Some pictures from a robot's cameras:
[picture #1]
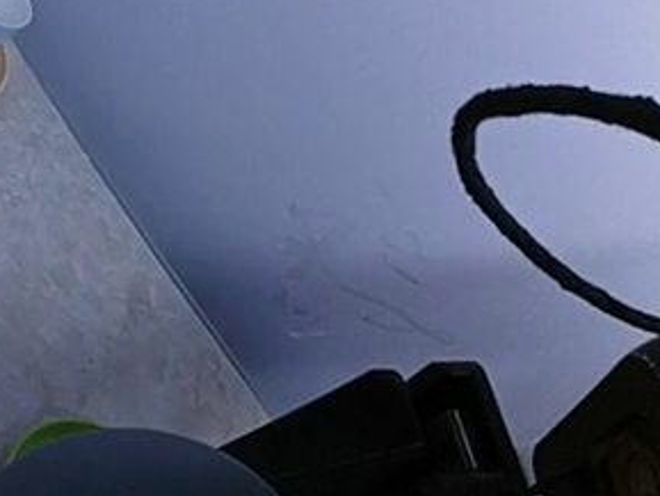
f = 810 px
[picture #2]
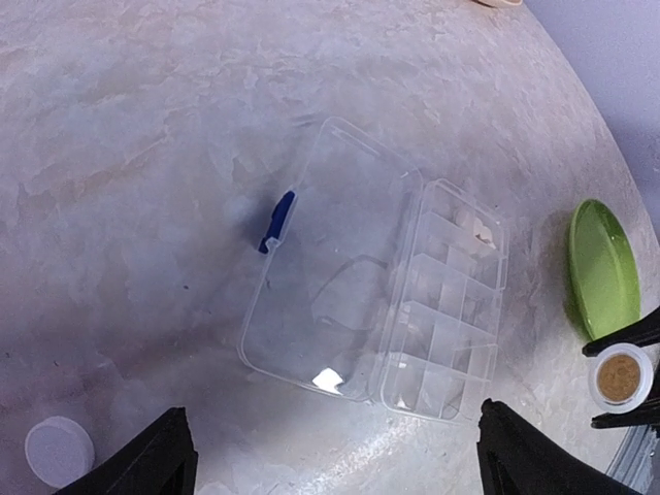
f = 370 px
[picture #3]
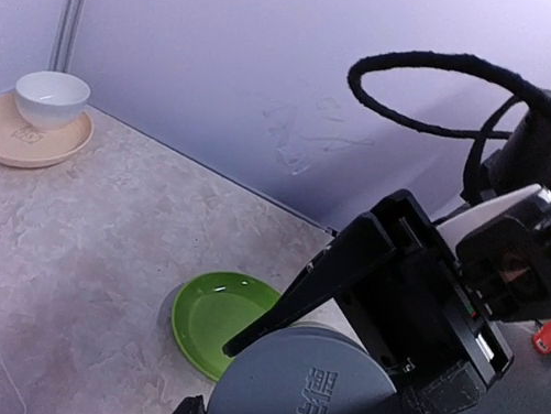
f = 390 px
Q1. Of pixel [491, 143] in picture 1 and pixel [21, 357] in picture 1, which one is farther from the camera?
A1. Pixel [491, 143] in picture 1.

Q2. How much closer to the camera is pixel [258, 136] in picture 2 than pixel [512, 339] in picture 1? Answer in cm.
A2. 53.5 centimetres.

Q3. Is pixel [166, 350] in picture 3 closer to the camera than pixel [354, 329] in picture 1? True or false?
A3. True.

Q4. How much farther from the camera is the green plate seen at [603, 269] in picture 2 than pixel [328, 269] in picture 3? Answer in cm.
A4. 12.8 centimetres.

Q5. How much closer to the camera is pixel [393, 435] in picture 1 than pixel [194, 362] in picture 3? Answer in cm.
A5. 17.6 centimetres.

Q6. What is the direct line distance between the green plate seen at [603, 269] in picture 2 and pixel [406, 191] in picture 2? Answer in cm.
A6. 23.4 centimetres.

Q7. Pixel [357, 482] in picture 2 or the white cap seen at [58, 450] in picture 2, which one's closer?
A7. The white cap seen at [58, 450] in picture 2.

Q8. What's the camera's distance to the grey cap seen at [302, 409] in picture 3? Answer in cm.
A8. 8.4 centimetres.

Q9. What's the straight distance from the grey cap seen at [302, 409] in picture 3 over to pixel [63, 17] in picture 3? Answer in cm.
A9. 80.9 centimetres.

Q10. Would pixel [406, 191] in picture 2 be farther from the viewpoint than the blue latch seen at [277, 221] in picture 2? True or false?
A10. True.

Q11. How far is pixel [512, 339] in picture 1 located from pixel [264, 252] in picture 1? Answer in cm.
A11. 24.7 centimetres.

